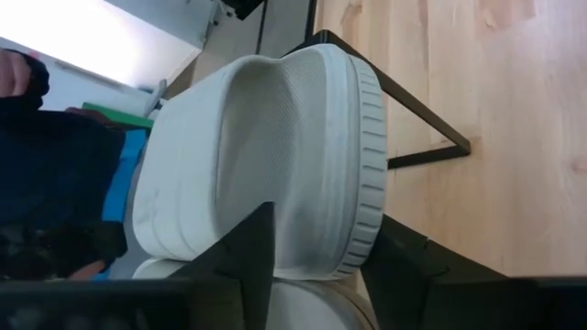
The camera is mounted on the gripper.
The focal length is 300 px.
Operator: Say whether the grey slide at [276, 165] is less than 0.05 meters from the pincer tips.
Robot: yes
